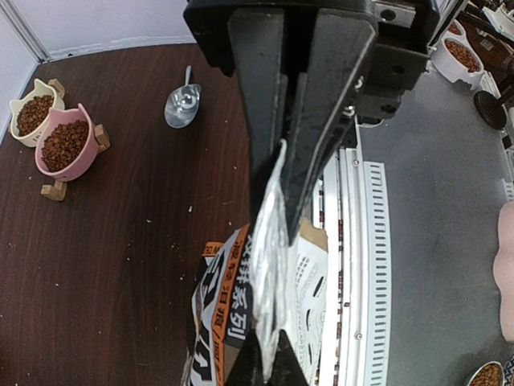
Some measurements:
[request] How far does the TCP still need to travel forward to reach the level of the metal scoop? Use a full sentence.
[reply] Measured along the approach axis, the fingertips are short of the metal scoop by 37.3cm.
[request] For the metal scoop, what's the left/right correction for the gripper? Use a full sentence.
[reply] The left-right offset of the metal scoop with respect to the end effector is 13.8cm left.
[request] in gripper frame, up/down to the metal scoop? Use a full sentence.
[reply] On the wrist cam picture, the metal scoop is away from where the fingers aim, vertically, by 6.2cm up.
